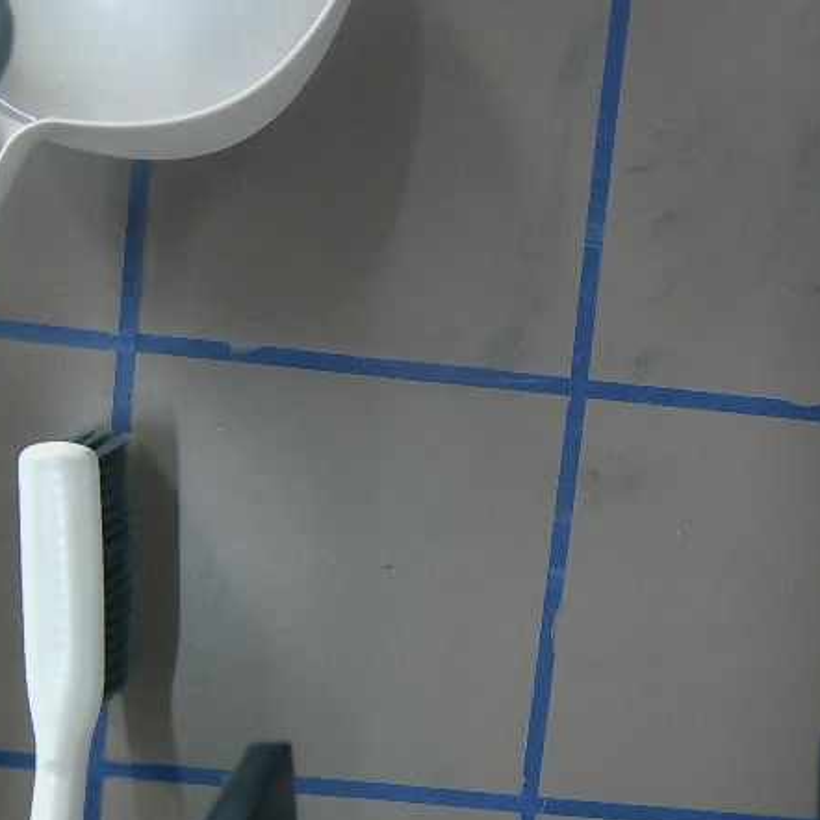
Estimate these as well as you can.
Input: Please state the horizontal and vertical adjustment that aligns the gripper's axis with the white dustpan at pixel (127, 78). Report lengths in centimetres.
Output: Move 19.3cm to the left and 21.5cm up.
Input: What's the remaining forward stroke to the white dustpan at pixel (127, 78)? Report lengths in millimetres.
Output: Roughly 287mm.
